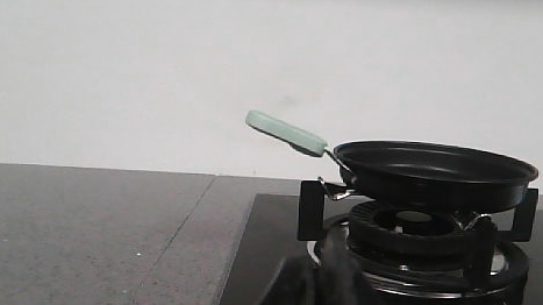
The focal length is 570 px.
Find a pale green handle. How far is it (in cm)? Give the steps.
Pixel: (307, 142)
Endpoints: (246, 116), (324, 150)
Apparent span = sqrt((324 - 246)^2 + (150 - 116)^2) = 85 px
Physical span ≈ 6.3 cm
Depth = focal length * physical span / apparent span = 570 * 6.3 / 85 = 42.2 cm
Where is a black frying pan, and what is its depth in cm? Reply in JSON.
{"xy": [452, 170], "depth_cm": 52.9}
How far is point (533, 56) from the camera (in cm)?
72.1
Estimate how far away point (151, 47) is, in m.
0.70
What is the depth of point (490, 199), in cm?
40.3
